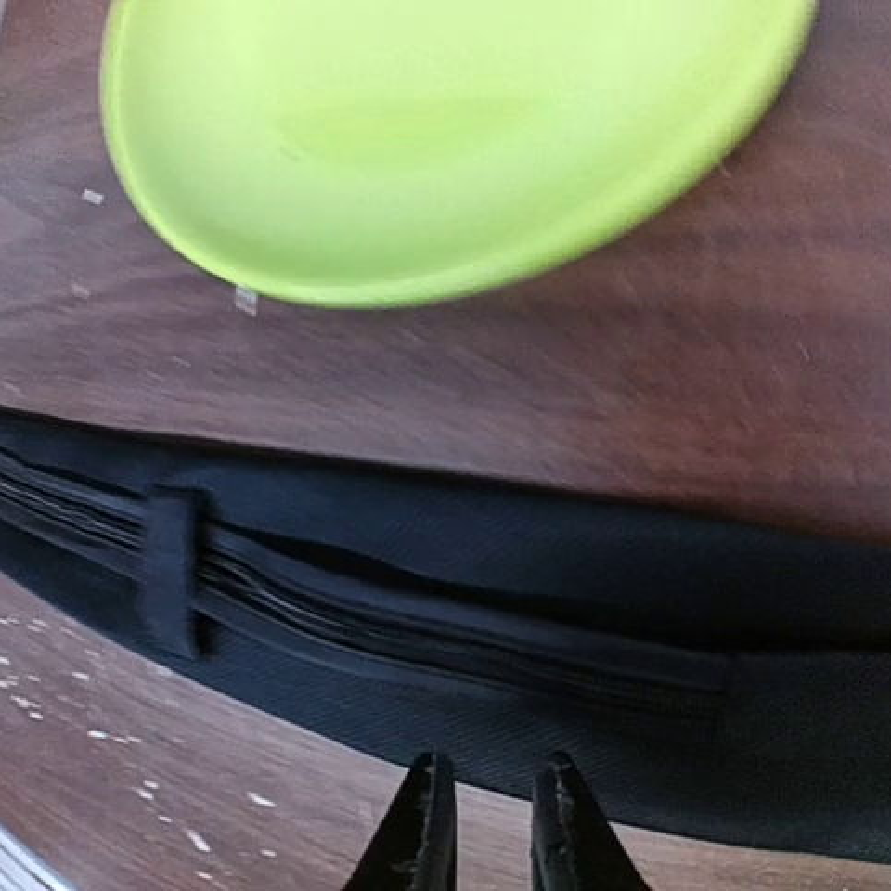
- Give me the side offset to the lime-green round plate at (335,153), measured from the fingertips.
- From here, 3 centimetres left.
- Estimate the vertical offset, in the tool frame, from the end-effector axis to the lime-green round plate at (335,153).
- Shift 9 centimetres up.
